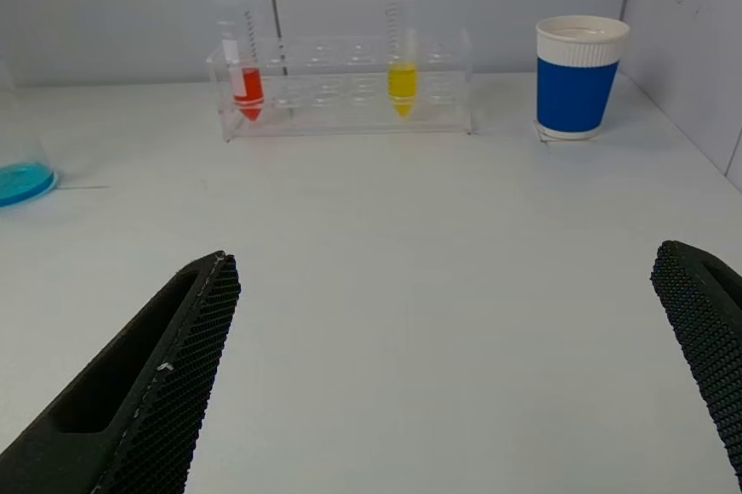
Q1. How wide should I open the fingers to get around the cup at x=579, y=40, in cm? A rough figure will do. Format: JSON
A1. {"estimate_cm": 6}

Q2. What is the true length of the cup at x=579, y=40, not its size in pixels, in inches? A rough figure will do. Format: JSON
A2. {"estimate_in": 4}

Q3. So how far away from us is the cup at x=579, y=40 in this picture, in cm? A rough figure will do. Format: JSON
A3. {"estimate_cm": 44}

